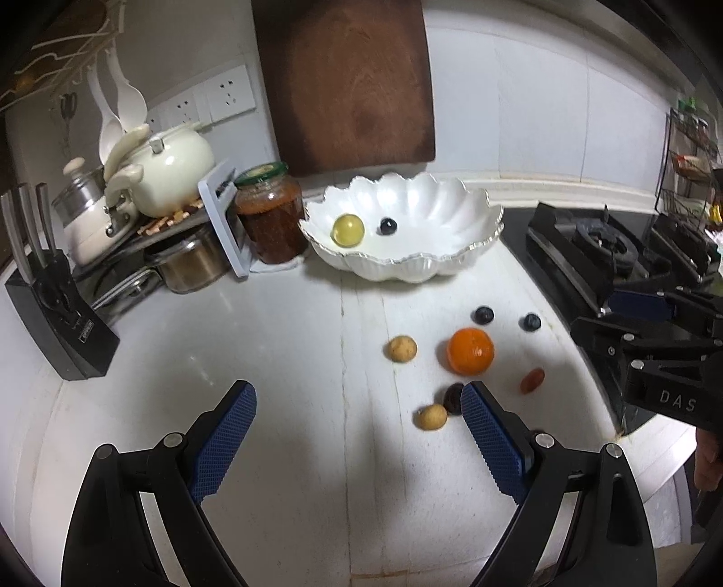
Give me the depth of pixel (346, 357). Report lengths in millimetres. 281
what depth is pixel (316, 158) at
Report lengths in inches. 16.7
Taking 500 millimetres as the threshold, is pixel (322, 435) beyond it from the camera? Nope.
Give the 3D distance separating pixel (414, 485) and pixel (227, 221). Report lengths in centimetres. 38.5
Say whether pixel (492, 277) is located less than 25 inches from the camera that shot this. Yep.
